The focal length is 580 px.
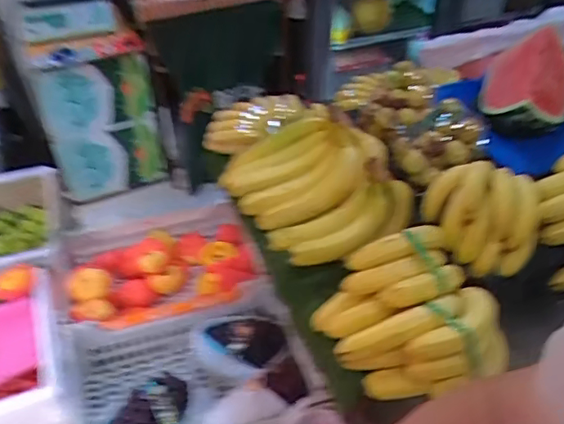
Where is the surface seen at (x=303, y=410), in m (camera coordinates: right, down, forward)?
(0.044, 0.401, 1.172)

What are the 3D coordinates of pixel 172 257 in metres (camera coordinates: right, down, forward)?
(-0.302, 0.124, 1.588)

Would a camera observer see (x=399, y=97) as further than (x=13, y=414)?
No

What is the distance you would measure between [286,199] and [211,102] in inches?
47.96

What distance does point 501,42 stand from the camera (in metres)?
1.132

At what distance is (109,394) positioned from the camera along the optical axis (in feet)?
4.345

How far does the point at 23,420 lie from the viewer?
46.45 inches

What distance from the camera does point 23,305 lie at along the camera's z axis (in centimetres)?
137.5

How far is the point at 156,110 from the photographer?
7.054 feet

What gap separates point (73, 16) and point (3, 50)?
0.553 meters

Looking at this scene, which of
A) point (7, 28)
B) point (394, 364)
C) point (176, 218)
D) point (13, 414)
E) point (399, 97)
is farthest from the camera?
point (7, 28)

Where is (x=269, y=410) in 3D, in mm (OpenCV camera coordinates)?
(-26, 411, 1199)

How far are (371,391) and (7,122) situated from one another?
2349mm

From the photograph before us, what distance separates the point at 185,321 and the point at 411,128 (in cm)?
72.5

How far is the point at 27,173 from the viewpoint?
1.703m

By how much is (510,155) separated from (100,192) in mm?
1823

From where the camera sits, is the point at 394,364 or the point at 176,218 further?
the point at 176,218

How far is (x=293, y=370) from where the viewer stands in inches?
50.50

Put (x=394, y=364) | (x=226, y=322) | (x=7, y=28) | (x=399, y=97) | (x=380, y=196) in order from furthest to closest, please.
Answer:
1. (x=7, y=28)
2. (x=226, y=322)
3. (x=399, y=97)
4. (x=380, y=196)
5. (x=394, y=364)

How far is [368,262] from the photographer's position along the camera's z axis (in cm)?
83.0

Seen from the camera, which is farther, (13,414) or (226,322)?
(226,322)

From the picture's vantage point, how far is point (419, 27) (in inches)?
89.81

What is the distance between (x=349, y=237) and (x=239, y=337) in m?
0.520
